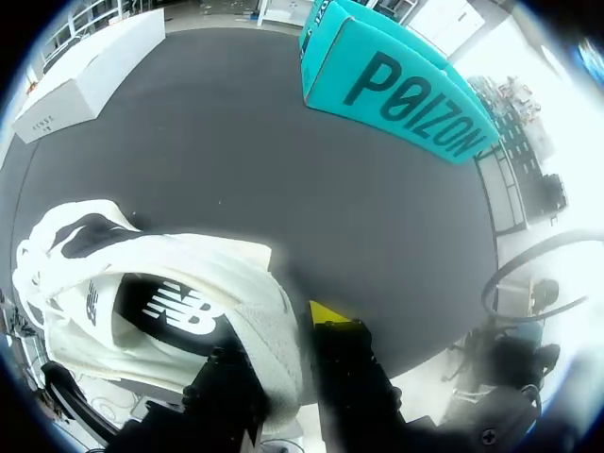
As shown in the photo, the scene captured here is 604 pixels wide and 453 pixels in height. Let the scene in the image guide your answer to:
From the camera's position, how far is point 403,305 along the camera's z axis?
22.9 cm

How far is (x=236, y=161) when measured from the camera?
20.9 cm

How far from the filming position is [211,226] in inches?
7.38

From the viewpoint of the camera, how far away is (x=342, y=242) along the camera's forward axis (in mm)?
222

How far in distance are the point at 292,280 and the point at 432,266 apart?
0.757 feet

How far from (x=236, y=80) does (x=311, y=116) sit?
0.14 m

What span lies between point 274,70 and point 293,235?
286 millimetres

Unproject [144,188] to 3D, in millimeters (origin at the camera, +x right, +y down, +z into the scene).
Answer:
(-168, -46, 173)

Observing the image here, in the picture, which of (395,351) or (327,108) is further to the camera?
(327,108)

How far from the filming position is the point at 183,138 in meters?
0.20

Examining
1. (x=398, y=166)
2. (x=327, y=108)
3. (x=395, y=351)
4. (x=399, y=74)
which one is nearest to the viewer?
(x=399, y=74)

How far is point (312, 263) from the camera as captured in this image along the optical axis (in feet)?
0.68

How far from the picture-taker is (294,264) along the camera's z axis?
202 millimetres

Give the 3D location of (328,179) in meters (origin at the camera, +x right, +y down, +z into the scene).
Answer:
(0.040, -0.060, 0.235)

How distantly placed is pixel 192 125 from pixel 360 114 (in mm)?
240

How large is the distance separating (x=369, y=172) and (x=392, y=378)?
305 mm

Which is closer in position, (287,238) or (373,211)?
(287,238)

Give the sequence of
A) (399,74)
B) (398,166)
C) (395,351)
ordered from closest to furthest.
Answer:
(399,74)
(395,351)
(398,166)

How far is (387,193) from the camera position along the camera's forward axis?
25.8 cm

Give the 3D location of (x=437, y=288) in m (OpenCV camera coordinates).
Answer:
(0.232, 0.097, 0.255)

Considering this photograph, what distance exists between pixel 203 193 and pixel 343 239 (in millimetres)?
163

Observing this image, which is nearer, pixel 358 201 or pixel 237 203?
pixel 237 203

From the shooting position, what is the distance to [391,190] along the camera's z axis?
0.26 metres
